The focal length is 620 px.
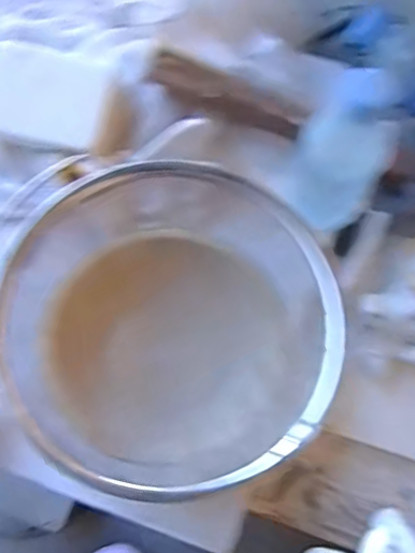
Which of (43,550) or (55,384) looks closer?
(55,384)

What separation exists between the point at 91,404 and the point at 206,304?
0.406 ft

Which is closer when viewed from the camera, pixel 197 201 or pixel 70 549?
pixel 197 201

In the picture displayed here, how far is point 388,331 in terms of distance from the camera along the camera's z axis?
21.52 inches

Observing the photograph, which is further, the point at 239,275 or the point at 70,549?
the point at 70,549

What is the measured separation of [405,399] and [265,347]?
0.515ft

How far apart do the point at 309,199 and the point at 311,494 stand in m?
0.258

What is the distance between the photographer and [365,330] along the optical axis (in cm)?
55.3

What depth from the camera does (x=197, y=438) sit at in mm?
446

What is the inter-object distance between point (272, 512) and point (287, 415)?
0.137 meters

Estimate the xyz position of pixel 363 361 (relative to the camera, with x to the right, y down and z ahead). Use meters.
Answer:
(0.137, 0.077, 0.548)

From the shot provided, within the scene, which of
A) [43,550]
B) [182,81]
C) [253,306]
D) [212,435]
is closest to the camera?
[212,435]

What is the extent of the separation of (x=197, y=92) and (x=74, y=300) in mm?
207

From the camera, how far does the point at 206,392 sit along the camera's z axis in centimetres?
46.9

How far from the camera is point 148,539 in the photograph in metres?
1.250

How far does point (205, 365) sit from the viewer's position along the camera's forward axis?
0.480 metres

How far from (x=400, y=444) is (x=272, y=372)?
0.530 feet

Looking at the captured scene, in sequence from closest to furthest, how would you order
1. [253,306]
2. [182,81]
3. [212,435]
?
[212,435] < [253,306] < [182,81]

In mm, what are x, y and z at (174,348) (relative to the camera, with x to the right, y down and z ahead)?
(-27, 59, 493)

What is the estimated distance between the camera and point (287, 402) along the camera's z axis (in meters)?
0.445

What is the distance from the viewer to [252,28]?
621mm

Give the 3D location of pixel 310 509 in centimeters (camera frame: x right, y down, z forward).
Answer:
(9.0, 20.6, 53.0)

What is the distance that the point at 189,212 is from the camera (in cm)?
55.8
